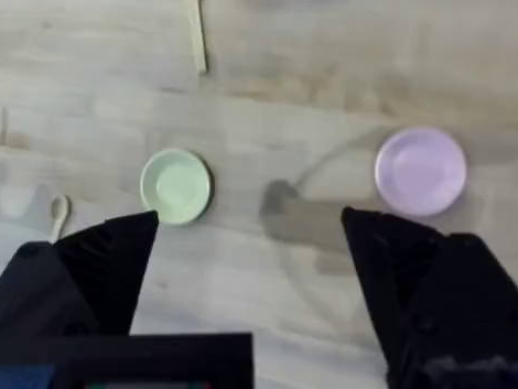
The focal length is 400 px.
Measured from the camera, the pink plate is 0.38 metres away.
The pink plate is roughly 0.08 metres across.
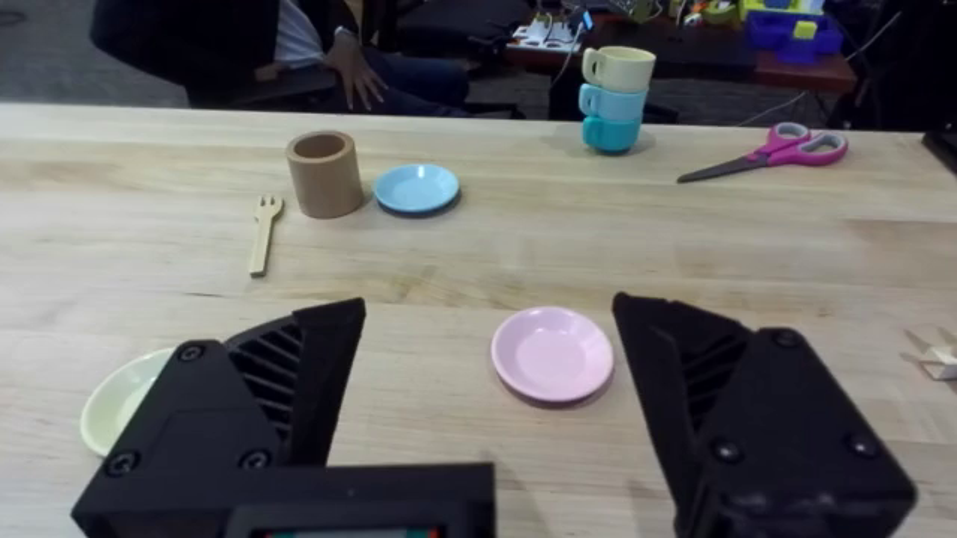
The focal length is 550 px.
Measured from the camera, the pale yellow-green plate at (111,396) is 0.33 metres away.
